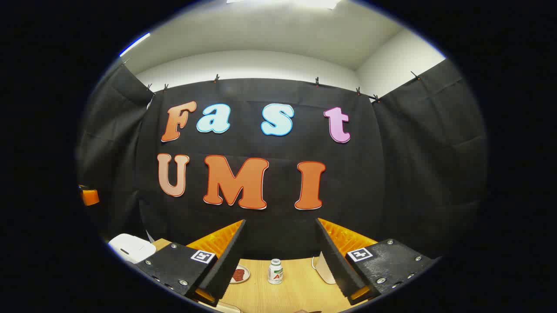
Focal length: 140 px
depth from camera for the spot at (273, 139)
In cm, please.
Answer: 81 cm
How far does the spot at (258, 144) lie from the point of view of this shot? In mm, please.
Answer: 796 mm
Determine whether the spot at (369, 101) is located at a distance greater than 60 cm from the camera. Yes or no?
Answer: yes
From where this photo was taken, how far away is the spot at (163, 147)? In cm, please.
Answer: 74 cm
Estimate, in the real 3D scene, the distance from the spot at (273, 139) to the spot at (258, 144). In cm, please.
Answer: 9 cm
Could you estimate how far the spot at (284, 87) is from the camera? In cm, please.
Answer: 90 cm
